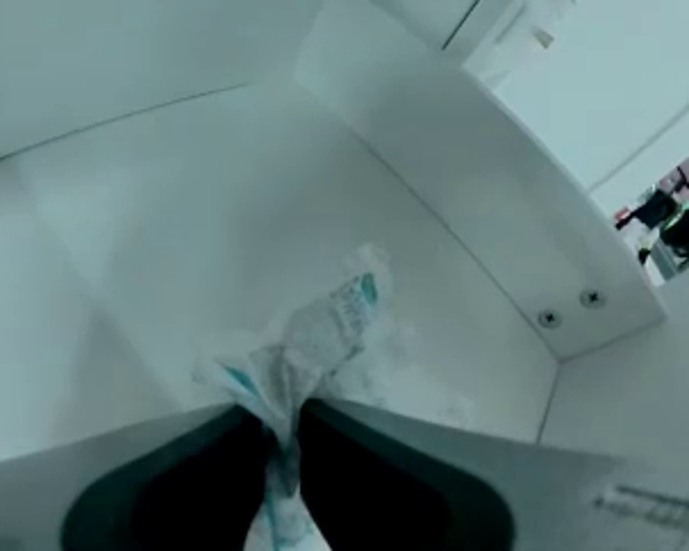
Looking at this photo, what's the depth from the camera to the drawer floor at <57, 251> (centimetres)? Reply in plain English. The drawer floor at <57, 251> appears at a camera distance of 10.4 cm.
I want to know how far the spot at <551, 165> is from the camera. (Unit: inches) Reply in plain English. The camera sees the spot at <551, 165> at a depth of 6.9 in.
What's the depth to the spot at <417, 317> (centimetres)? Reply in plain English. The estimated depth of the spot at <417, 317> from the camera is 18.3 cm.
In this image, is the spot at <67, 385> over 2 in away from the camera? yes
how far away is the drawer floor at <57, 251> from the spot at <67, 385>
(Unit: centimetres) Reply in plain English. The vector from the spot at <67, 385> to the drawer floor at <57, 251> has a length of 5.3 cm.
